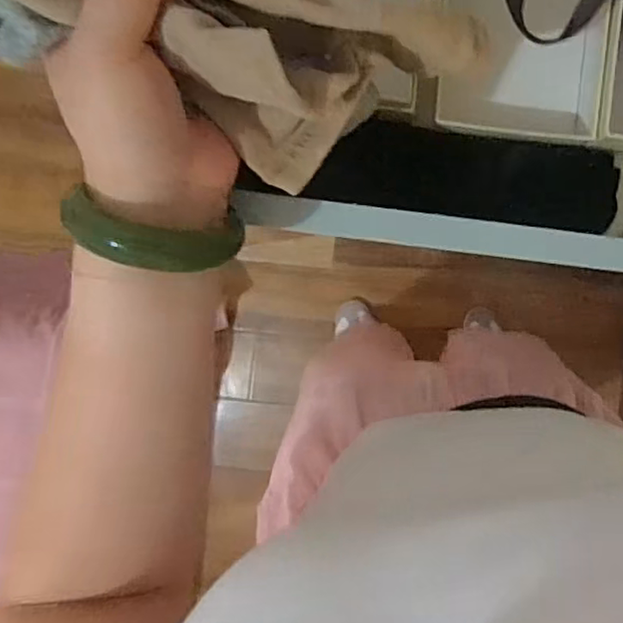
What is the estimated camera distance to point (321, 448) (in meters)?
0.458

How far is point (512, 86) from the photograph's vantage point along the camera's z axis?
15.99 inches

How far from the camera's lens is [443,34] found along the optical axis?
272mm

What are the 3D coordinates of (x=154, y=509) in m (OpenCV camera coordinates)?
(-0.070, 0.093, 0.322)

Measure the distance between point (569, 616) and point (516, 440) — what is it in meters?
0.164

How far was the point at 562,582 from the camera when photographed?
7.70 inches

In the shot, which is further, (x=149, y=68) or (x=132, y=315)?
(x=132, y=315)

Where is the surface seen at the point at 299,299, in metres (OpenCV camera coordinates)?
(-0.012, -0.028, 1.330)

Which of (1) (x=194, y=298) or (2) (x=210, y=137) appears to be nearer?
(2) (x=210, y=137)

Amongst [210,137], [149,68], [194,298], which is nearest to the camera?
[149,68]

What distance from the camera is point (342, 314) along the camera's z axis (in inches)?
52.21

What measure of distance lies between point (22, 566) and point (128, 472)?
0.063 m

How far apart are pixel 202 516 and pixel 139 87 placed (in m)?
0.208

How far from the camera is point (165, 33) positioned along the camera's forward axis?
0.805ft

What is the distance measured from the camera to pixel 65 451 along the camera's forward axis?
31.3cm

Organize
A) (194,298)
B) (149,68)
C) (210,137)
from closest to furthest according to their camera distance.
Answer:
(149,68)
(210,137)
(194,298)

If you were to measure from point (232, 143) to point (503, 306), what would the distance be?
108.8 centimetres

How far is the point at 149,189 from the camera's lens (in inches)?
10.29

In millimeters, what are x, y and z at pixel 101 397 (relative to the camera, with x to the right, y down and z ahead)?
(-89, 37, 302)

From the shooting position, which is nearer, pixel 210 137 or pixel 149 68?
pixel 149 68

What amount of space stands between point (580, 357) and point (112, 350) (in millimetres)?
1170

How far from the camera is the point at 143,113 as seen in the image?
0.828 ft

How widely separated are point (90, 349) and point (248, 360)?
1074 mm
